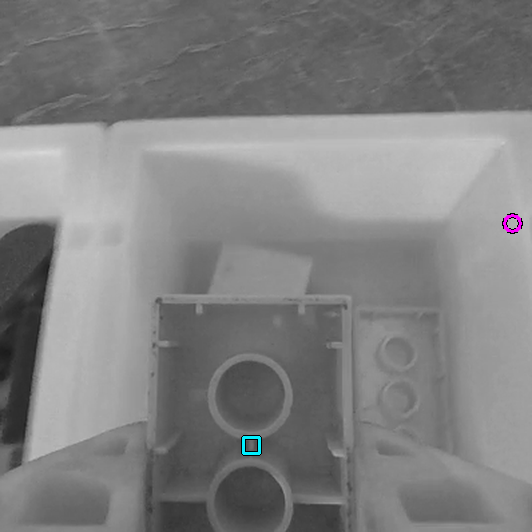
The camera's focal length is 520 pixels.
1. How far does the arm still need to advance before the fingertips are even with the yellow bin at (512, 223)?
~5.8 cm.
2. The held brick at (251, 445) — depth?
~8.2 cm.
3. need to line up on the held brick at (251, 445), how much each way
Left: 0.1 cm; up: 0.9 cm.
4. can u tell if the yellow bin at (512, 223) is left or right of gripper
Right.
